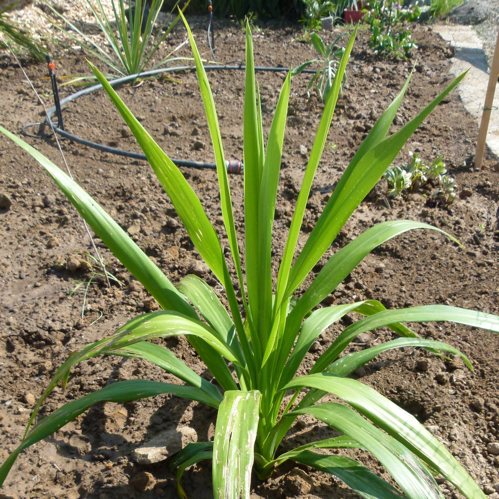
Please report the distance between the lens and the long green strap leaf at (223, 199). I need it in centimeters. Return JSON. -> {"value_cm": 107.5}
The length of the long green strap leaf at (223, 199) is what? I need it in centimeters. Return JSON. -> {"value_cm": 58.9}
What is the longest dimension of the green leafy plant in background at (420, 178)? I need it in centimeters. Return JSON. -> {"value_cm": 21.1}
